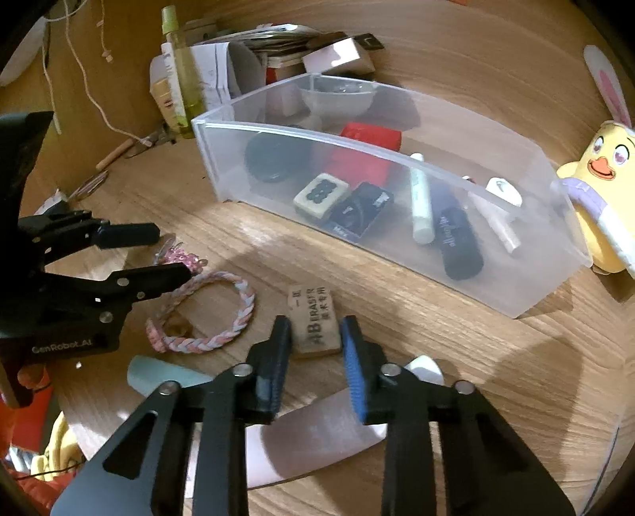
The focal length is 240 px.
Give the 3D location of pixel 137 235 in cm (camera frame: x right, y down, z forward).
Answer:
(-13.4, -2.1, 15.0)

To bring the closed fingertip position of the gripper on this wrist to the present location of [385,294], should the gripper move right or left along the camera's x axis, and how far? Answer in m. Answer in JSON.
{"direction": "right", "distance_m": 0.041}

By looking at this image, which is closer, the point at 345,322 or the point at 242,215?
the point at 345,322

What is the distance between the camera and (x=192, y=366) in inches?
4.47

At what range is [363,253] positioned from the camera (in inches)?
6.18

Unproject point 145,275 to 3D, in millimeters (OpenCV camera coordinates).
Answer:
(-93, 7, 112)

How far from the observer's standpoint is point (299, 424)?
90 millimetres

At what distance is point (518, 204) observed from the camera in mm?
154

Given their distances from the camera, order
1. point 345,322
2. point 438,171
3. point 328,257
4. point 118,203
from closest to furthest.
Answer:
point 438,171
point 345,322
point 328,257
point 118,203

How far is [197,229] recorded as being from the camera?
175 millimetres

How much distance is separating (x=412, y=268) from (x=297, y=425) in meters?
0.111

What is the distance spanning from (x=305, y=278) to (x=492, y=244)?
0.107 m

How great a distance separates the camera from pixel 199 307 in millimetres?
136

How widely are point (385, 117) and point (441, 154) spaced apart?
0.069 m

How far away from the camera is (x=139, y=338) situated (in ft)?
0.398

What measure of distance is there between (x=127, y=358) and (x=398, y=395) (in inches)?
6.02

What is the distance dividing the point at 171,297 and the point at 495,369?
203mm

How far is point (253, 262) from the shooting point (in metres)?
0.154

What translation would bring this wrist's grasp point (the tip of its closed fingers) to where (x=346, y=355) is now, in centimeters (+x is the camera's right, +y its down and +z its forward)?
(1.4, 0.5, -2.5)

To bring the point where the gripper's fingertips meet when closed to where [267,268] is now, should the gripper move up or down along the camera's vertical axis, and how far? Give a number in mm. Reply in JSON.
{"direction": "up", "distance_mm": 33}

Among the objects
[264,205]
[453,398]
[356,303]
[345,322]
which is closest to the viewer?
[453,398]

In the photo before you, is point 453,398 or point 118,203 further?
point 118,203

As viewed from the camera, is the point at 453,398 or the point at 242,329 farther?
the point at 242,329

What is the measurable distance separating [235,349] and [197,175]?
189mm

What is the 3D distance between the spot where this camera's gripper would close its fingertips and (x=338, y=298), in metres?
0.023

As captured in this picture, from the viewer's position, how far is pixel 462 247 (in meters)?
0.110

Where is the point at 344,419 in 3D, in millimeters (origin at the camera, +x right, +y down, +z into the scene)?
(13, 66, 88)
